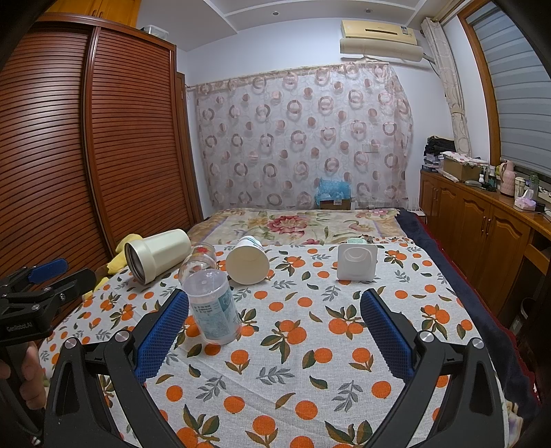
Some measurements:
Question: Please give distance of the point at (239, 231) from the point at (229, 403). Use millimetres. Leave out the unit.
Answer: 1156

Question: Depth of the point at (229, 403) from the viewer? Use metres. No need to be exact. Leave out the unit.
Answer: 0.15

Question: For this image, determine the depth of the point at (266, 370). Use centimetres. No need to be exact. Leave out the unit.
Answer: 19

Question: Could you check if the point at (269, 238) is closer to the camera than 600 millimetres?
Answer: Nope

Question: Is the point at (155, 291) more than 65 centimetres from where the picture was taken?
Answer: Nope

